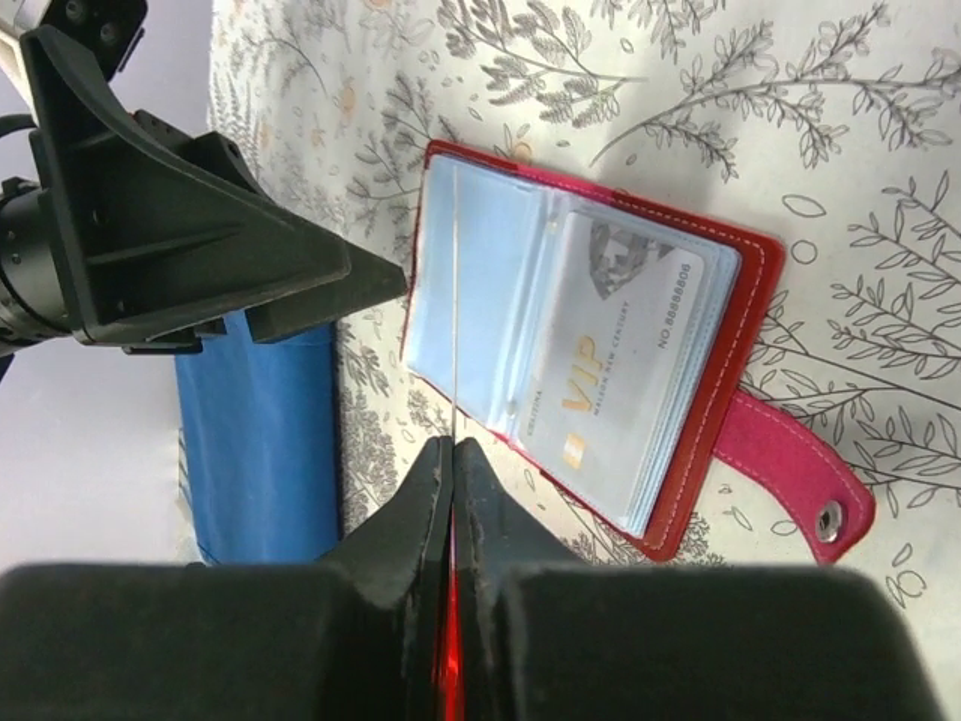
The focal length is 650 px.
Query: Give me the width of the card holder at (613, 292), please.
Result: Approximately 9.7 cm.
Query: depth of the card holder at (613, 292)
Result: Approximately 19.9 cm.
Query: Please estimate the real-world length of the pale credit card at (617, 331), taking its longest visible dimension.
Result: Approximately 8.8 cm.
